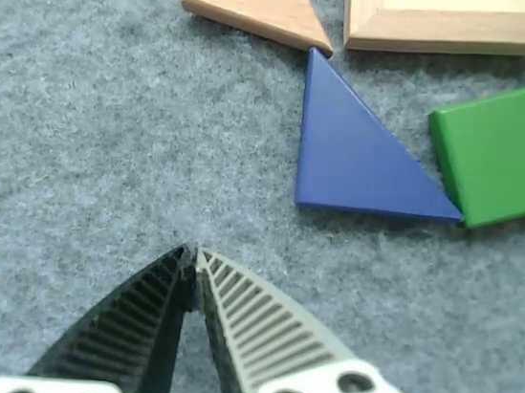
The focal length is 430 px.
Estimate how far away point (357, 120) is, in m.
0.123
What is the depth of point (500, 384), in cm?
12.5
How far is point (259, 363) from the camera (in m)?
0.081
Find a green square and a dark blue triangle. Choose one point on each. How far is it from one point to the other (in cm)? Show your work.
Green square: pixel (490, 152), depth ≈ 12.0 cm
Dark blue triangle: pixel (351, 152), depth ≈ 12.2 cm
Difference across the image ≈ 3.8 cm
Depth difference = 12.2 − 12.0 = 0.2 cm
Total distance = √(difference across the image² + depth difference²) = √(3.8² + 0.2²) = 3.8 cm
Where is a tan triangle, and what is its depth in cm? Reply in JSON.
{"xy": [258, 5], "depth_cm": 12.7}
